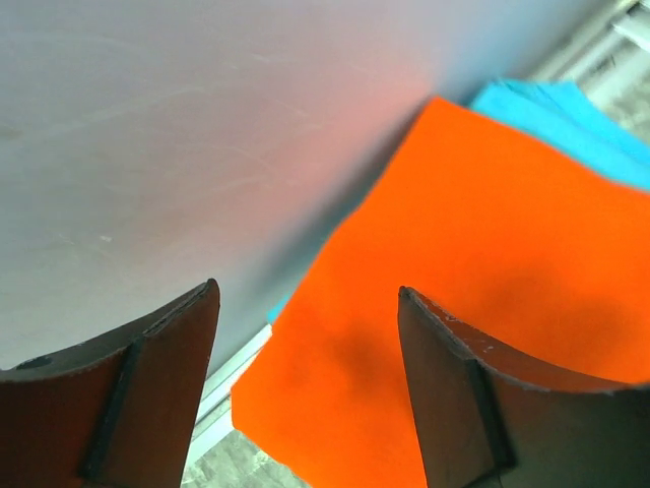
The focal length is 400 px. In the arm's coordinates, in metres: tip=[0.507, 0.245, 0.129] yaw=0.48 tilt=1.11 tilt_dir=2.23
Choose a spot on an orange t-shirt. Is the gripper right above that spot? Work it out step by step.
Orange t-shirt: pixel (488, 275)
Going straight down, the gripper lands at: (346, 301)
Offset right in the picture ≈ 0.065 m
Offset up in the picture ≈ 0.011 m
Picture right, in the arm's axes = (cos(yaw), sin(yaw)) = (cos(0.48), sin(0.48)) = (0.887, 0.462)
Picture up, in the arm's axes = (-sin(yaw), cos(yaw)) = (-0.462, 0.887)
Move = offset right × picture right + offset up × picture up = 0.065 × (0.887, 0.462) + 0.011 × (-0.462, 0.887) = (0.053, 0.040) m
Target = tip + move = (0.507, 0.245) + (0.053, 0.040) = (0.560, 0.285) m
Length of the move = √(0.053² + 0.040²) = 0.066 m
Lined up (within 0.02 m)? 0.066 ≥ 0.02, so no
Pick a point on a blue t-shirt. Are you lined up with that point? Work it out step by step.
Blue t-shirt: pixel (569, 117)
Going straight down, the gripper lands at: (346, 301)
Offset right in the picture ≈ 0.112 m
Offset up in the picture ≈ 0.098 m
Picture right, in the arm's axes = (cos(yaw), sin(yaw)) = (cos(0.48), sin(0.48)) = (0.887, 0.462)
Picture up, in the arm's axes = (-sin(yaw), cos(yaw)) = (-0.462, 0.887)
Move = offset right × picture right + offset up × picture up = 0.112 × (0.887, 0.462) + 0.098 × (-0.462, 0.887) = (0.054, 0.139) m
Target = tip + move = (0.507, 0.245) + (0.054, 0.139) = (0.561, 0.384) m
Length of the move = √(0.054² + 0.139²) = 0.149 m
Lined up (within 0.02 m)? 0.149 ≥ 0.02, so no
